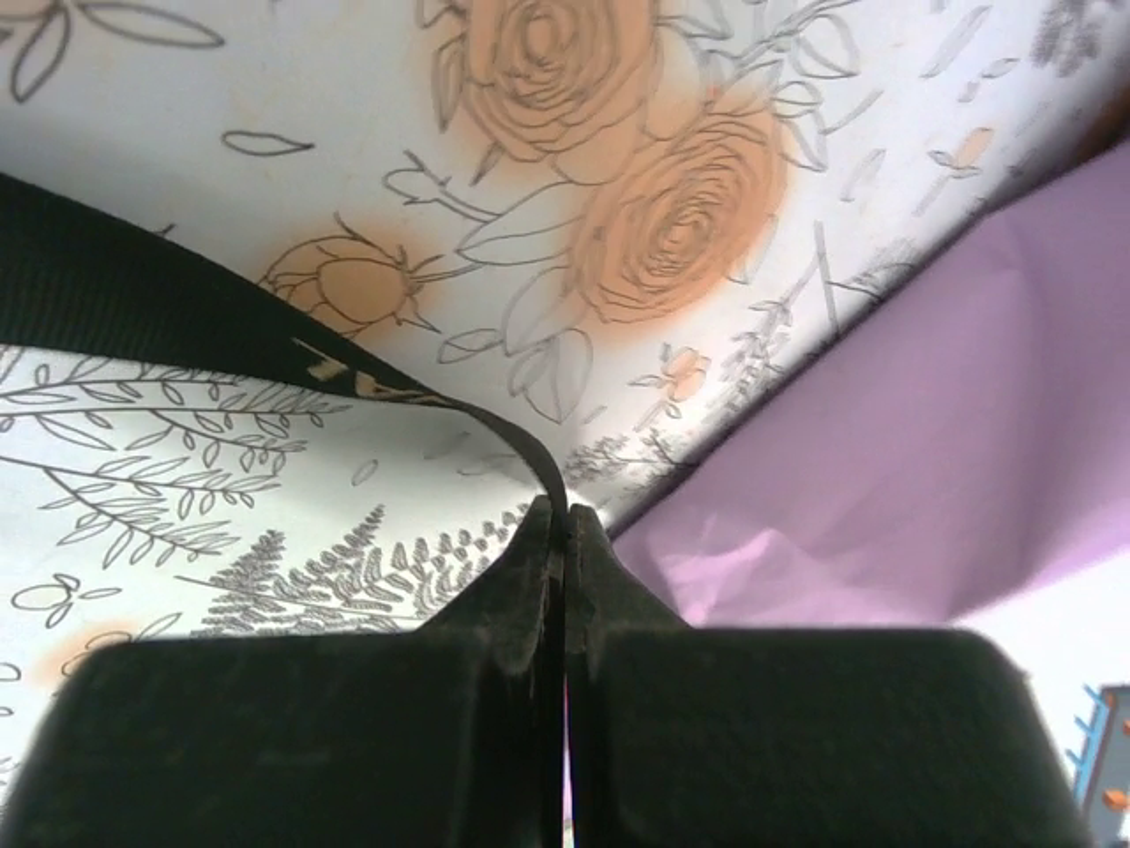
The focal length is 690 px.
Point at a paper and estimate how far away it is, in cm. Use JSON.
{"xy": [919, 424], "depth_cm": 16.4}
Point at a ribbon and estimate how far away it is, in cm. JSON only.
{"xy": [212, 301], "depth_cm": 7.9}
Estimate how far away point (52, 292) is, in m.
0.07
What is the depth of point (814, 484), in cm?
17.1
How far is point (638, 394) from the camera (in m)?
0.15
